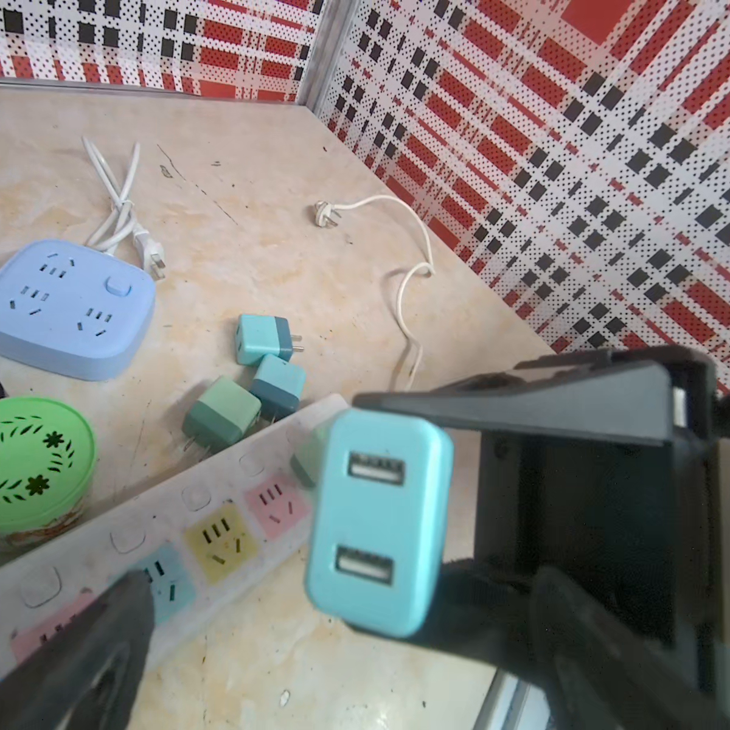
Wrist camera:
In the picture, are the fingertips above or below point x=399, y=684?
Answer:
Above
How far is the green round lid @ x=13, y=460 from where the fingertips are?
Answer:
Roughly 204 millimeters
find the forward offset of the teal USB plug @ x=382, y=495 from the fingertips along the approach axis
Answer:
Roughly 5 millimeters
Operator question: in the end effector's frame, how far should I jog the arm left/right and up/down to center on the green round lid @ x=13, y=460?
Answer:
Left: 166 millimeters, down: 49 millimeters
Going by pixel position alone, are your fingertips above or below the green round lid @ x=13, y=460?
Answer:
Below
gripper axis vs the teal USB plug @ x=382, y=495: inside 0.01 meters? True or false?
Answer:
False
